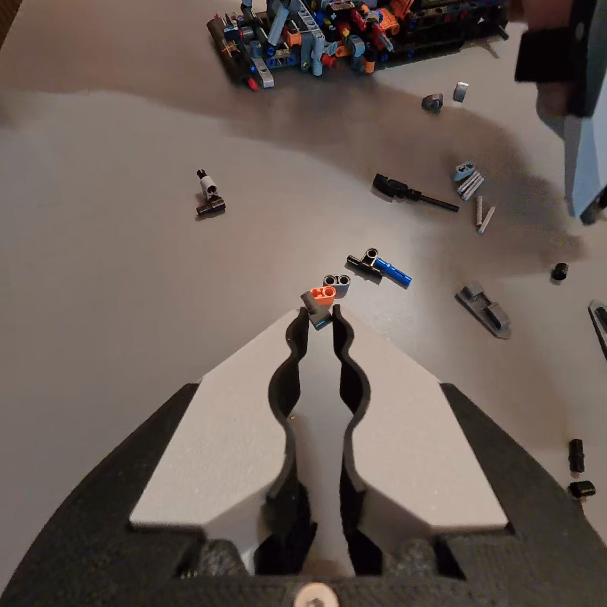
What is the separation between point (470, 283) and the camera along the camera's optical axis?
220mm

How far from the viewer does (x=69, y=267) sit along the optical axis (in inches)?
8.77

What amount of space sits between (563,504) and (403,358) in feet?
0.158

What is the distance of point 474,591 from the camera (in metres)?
0.046

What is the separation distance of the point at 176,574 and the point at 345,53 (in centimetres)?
35.9

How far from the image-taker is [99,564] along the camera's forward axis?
5.4cm

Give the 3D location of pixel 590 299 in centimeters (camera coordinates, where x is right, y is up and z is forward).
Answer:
(17.7, 0.1, 22.7)

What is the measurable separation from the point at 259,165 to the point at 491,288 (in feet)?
0.555

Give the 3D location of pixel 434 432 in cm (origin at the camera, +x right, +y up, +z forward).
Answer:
(2.8, -2.8, 7.7)

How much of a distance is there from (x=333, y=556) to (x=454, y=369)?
11.2 cm

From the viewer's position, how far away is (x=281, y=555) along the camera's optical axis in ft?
0.508

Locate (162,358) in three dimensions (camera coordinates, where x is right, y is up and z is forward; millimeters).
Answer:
(-73, -30, 199)

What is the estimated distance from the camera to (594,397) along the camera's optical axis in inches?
7.71

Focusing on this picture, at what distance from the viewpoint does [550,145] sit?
0.291 metres

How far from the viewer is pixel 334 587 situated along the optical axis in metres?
0.047

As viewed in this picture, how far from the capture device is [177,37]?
328 millimetres

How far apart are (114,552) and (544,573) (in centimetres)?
6.6
